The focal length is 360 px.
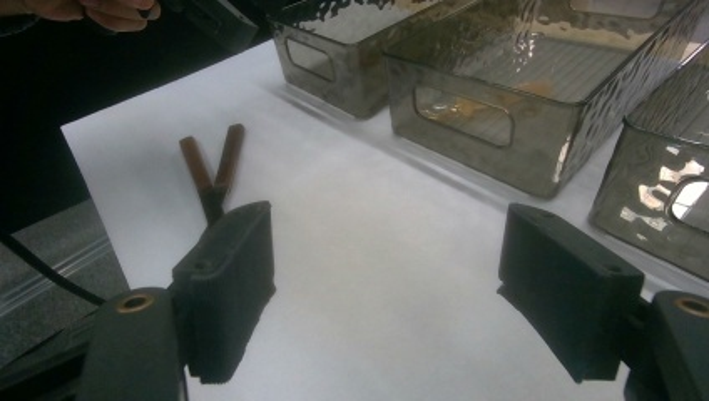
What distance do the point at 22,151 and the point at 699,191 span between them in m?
1.500

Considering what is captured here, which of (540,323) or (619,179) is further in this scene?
(619,179)

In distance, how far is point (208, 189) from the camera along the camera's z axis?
12.17 inches

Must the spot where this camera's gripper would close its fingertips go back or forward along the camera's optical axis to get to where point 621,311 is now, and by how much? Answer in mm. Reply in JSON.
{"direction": "back", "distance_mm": 45}

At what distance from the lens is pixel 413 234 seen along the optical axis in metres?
0.249

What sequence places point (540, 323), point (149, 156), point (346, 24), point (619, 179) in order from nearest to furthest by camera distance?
point (540, 323)
point (619, 179)
point (149, 156)
point (346, 24)

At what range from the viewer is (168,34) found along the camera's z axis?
42.59 inches

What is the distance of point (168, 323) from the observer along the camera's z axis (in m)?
0.059

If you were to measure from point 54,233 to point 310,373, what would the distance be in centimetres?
153.4

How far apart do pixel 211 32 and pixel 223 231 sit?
19.5 cm

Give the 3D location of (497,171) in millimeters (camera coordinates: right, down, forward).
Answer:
(104, -21, 264)

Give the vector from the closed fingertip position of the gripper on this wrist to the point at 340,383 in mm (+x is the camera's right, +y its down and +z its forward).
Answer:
(-16, 88, 74)

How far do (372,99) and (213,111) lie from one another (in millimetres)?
193

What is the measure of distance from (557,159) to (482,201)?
0.056m

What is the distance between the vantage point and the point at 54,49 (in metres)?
0.990

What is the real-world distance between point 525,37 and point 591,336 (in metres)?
0.454

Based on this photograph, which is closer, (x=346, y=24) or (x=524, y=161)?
(x=524, y=161)

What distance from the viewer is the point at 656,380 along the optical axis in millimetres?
59

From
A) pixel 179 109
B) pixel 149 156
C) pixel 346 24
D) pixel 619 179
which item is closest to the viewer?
pixel 619 179

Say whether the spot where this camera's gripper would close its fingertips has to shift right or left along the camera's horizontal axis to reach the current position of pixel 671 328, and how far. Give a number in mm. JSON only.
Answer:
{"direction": "right", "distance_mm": 40}

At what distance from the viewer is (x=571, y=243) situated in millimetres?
77

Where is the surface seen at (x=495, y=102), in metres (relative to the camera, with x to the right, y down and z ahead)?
(0.090, -0.062, 0.231)

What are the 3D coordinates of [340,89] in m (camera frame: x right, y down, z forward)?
(-0.013, -0.109, 0.355)

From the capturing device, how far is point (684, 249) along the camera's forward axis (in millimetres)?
191

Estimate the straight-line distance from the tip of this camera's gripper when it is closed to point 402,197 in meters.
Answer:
0.166

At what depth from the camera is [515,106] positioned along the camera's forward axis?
0.727 ft

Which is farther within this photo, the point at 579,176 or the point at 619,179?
the point at 579,176
